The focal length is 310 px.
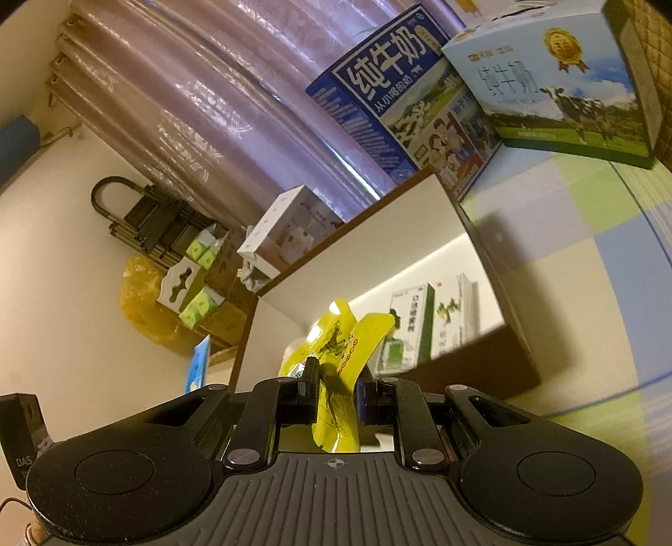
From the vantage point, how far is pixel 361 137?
0.43m

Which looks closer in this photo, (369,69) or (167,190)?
(369,69)

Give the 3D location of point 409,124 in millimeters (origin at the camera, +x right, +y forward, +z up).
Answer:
(103, 388, 232)

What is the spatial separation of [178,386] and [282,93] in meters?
1.69

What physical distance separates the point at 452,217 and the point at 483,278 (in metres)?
0.10

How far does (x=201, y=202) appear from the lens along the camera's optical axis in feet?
6.15

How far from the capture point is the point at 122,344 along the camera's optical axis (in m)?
1.45

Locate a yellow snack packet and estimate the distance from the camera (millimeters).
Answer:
(346,359), 130 millimeters

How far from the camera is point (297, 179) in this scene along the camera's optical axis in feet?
5.31

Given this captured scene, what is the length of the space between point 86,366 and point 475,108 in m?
1.90

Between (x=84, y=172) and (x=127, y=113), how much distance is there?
51.9cm

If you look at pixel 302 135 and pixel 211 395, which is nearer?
pixel 211 395

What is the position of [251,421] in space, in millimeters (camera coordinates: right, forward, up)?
(-21, 72, -33)

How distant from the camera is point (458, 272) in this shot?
38.8 cm

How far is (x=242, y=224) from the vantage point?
1.93m

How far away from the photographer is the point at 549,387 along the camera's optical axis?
227 mm

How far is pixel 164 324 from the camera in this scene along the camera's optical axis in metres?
1.51

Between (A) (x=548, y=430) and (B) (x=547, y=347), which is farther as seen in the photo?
(B) (x=547, y=347)
